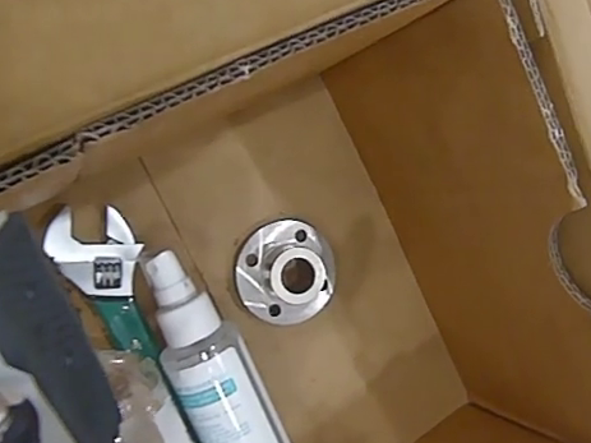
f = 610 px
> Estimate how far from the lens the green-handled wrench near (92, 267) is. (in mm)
274
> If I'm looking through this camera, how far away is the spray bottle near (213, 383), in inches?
11.1
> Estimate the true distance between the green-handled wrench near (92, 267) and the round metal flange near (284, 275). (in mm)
93
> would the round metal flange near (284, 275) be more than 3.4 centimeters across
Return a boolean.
True
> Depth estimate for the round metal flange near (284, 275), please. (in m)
0.317
